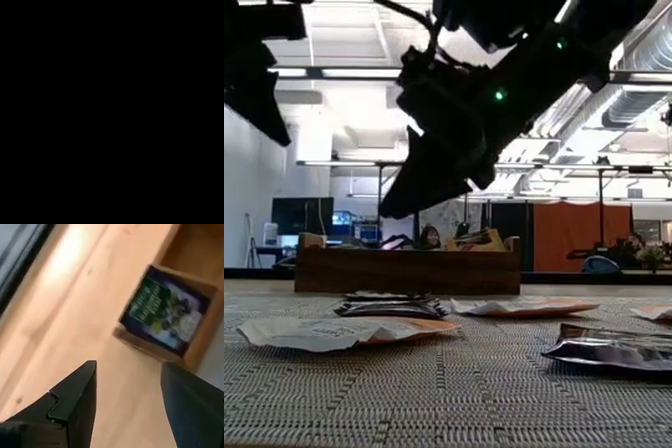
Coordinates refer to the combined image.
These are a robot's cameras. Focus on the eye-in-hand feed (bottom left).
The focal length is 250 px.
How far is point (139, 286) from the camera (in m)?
0.249
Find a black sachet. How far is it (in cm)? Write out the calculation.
Position in the image: (164, 314)
Edges: (149, 341), (182, 281)
Size in the image = √((182 − 149)² + (341 − 281)²) = 68 px
Actual size ≈ 6.9 cm
Distance from the camera = focal length × actual size / size in the image = 250 × 6.9 / 68 = 25.4 cm
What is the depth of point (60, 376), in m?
0.317
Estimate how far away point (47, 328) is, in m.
0.349
